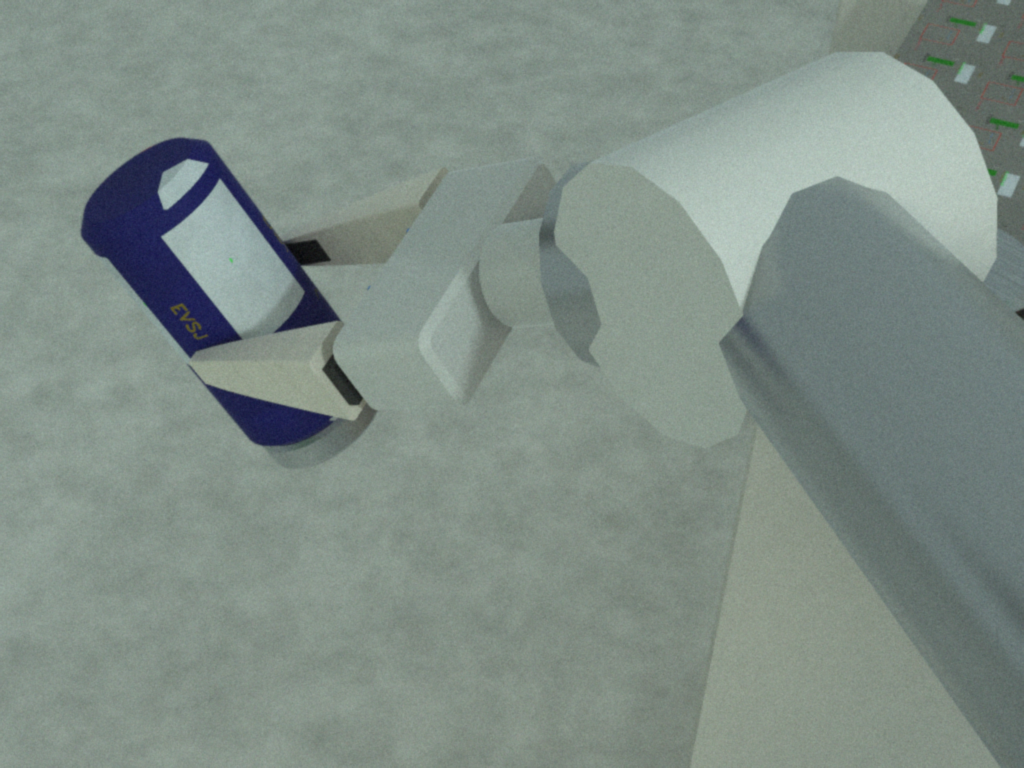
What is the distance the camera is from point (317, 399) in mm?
619

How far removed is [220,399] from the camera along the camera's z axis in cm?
70.3

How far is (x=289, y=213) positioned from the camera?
2.48 metres

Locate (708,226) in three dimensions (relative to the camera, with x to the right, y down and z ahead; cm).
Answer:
(5.8, -4.7, 47.0)

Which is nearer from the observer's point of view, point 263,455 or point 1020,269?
point 1020,269

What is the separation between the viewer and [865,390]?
1.350 ft

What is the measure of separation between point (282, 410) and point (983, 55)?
0.52 m

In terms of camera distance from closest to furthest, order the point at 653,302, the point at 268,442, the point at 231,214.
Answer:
the point at 653,302 < the point at 231,214 < the point at 268,442

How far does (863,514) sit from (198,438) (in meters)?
1.78

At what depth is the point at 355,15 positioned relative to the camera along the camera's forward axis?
2923 mm

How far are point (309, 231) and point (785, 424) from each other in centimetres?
31.5

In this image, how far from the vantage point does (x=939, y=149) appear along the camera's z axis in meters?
0.51

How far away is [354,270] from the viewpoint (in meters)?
2.37

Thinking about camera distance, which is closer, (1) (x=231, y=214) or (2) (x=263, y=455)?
(1) (x=231, y=214)

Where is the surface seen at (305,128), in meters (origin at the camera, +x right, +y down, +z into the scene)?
(-0.345, -0.427, 2.651)

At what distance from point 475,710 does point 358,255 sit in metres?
1.16

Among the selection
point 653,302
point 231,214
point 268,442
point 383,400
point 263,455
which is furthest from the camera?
point 263,455

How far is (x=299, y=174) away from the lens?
2.55 metres

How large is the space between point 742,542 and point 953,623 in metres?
0.39

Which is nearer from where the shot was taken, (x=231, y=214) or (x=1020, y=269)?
(x=231, y=214)

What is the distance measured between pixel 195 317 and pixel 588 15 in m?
2.35

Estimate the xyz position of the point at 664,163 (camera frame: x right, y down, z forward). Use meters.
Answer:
(0.047, -0.068, 0.486)

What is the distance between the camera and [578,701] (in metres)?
1.78
